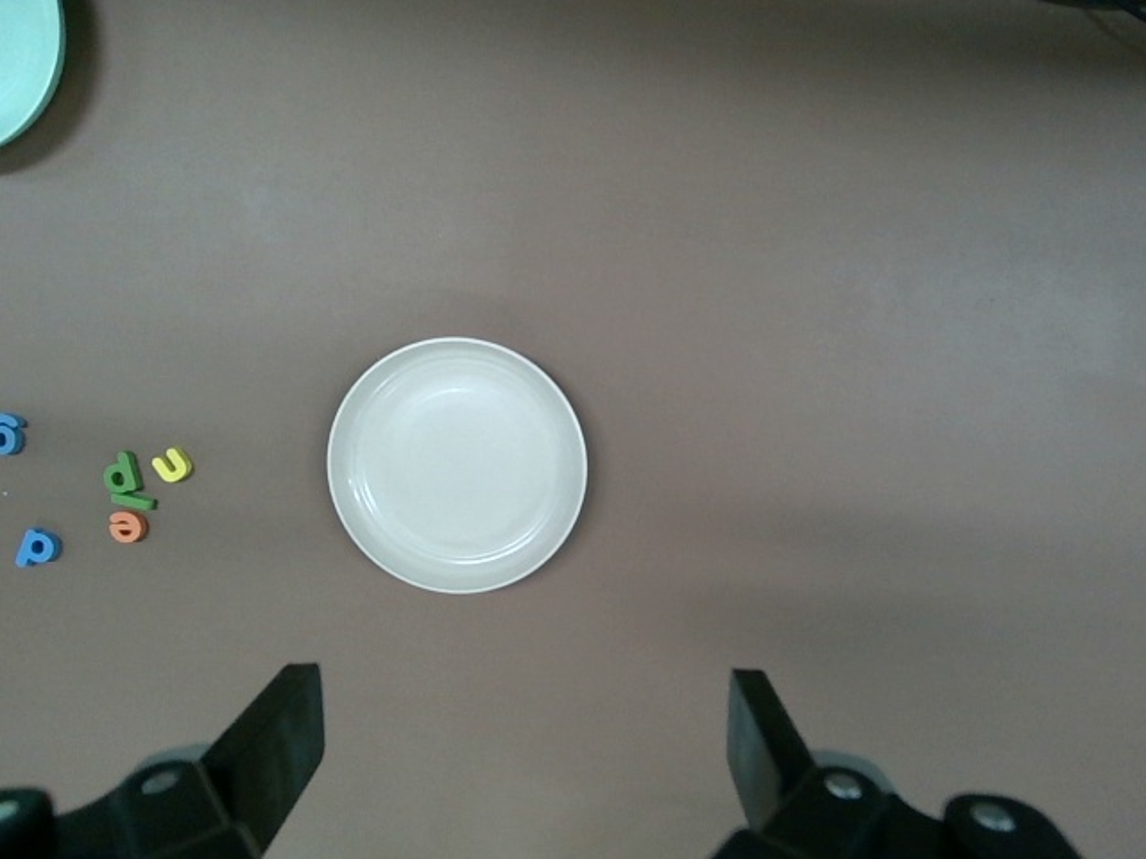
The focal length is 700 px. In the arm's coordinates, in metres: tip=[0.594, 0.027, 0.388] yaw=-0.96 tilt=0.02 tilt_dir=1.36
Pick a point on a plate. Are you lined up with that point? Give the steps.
Plate: pixel (455, 455)
Going straight down, the gripper lands at: (564, 459)
Offset right in the picture ≈ -0.087 m
Offset up in the picture ≈ 0.002 m
Picture right, in the arm's axes = (cos(yaw), sin(yaw)) = (cos(-0.96), sin(-0.96)) = (0.574, -0.819)
Picture up, in the arm's axes = (-sin(yaw), cos(yaw)) = (0.819, 0.574)
Move = offset right · picture right + offset up · picture up = -0.087 · (0.574, -0.819) + 0.002 · (0.819, 0.574) = (-0.048, 0.072) m
Target = tip + move = (0.594, 0.027) + (-0.048, 0.072) = (0.546, 0.099) m
Length of the move = √((-0.048)² + 0.072²) = 0.087 m
Lined up (within 0.02 m)? 0.087 ≥ 0.02, so no
